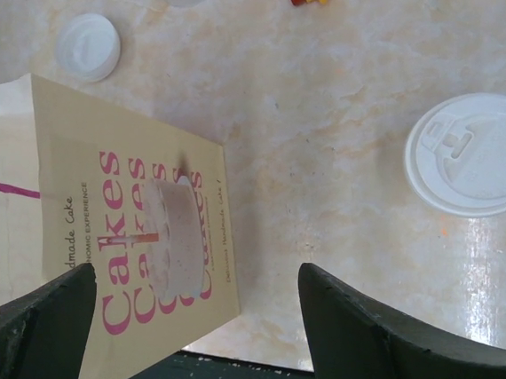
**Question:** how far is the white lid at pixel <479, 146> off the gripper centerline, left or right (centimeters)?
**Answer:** right: 19.4 centimeters

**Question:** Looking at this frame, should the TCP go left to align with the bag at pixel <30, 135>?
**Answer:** yes

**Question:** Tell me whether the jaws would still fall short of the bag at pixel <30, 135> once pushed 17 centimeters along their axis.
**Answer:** no

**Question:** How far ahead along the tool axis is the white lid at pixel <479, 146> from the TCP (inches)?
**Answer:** 4.9 inches

